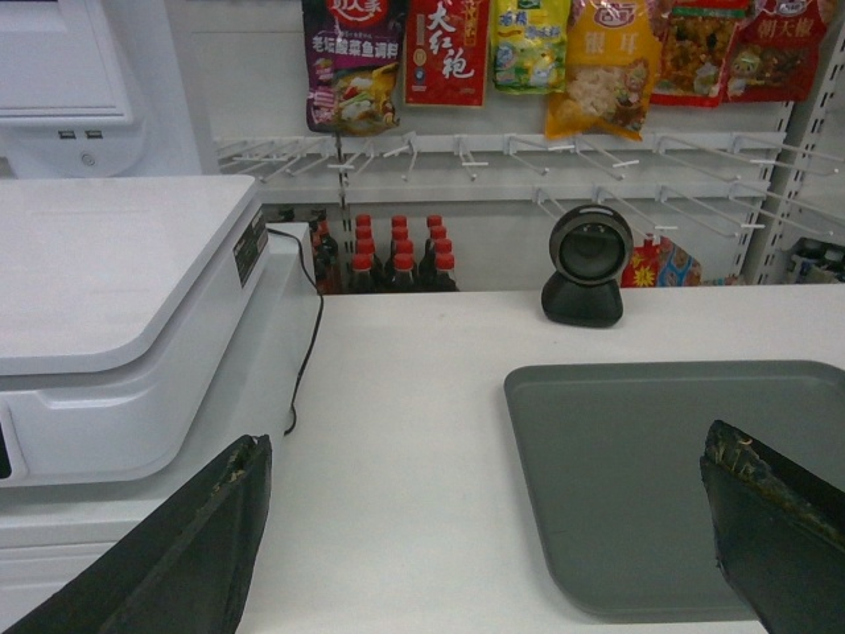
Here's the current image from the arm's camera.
Prompt: What is the remaining forward travel for the fingers to reach the tray at pixel (602, 558)?
A) 106 mm
B) 151 mm
C) 217 mm
D) 74 mm
Response: B)

Prompt: How far sideways must you move the gripper to be aligned with the tray at pixel (602, 558)?
A) left: 104 mm
B) right: 104 mm
Response: B)

Prompt: For the tray at pixel (602, 558), give the up-or-down offset from the gripper's boresight in the wrist image.
A) down: 241 mm
B) up: 241 mm
Response: A)

